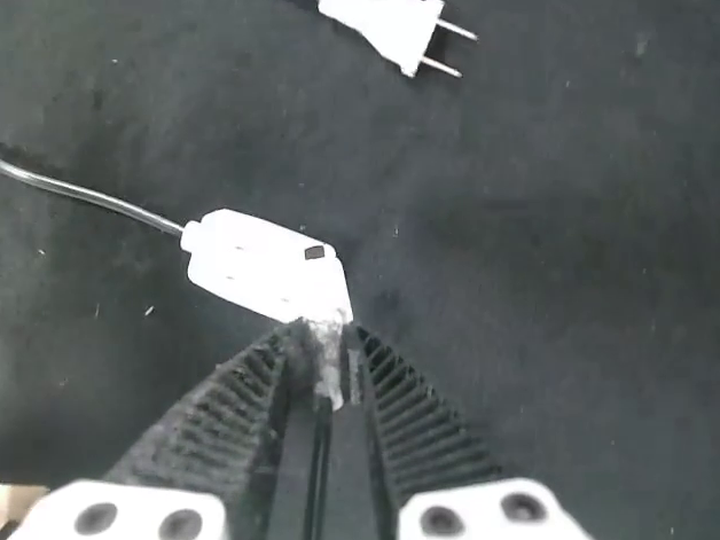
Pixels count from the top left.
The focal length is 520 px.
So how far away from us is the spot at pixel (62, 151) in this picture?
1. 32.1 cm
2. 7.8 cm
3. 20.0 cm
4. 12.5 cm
3. 20.0 cm
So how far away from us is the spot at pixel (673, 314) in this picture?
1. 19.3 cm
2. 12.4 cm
1. 19.3 cm
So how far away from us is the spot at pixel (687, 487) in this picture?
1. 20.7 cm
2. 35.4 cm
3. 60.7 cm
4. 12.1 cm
1. 20.7 cm
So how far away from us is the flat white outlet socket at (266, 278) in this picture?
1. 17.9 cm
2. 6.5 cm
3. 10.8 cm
1. 17.9 cm
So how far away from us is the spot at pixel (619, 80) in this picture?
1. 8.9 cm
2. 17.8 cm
2. 17.8 cm
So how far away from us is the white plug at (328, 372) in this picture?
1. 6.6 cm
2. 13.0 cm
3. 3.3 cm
2. 13.0 cm
